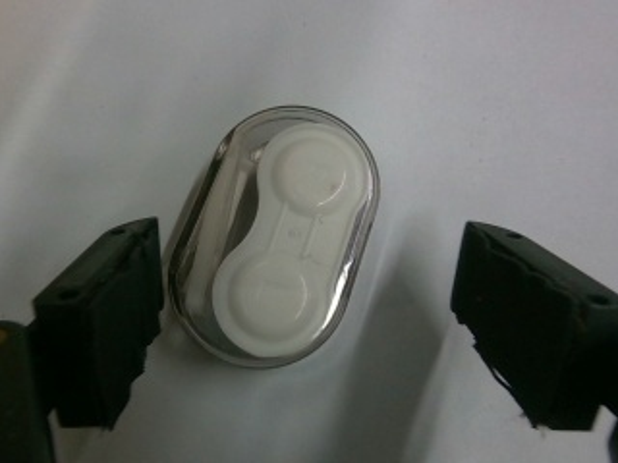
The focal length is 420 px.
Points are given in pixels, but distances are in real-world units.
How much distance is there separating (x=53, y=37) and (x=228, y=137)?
0.07 meters

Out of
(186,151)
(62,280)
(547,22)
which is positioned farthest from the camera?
(547,22)

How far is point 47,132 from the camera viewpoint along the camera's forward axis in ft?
0.37

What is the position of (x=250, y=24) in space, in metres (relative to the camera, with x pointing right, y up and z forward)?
(-0.019, 0.065, 0.130)

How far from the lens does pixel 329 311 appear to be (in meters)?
0.10

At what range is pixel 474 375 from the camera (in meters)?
0.11

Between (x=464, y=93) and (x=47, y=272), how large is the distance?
5.13 inches

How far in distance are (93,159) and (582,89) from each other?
5.84 inches

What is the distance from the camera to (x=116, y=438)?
9.7 centimetres

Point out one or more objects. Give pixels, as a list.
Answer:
- small clear oval case (277,236)

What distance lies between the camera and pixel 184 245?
0.311ft

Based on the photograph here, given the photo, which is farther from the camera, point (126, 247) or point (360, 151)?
point (360, 151)

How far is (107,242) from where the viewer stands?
80 millimetres

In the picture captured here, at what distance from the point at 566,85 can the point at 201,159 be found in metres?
0.11

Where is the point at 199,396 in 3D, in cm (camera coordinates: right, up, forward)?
(-2.7, -4.1, 10.2)

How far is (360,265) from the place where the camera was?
112mm

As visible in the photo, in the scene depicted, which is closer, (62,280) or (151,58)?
(62,280)

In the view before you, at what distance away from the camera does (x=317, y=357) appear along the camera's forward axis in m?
0.11
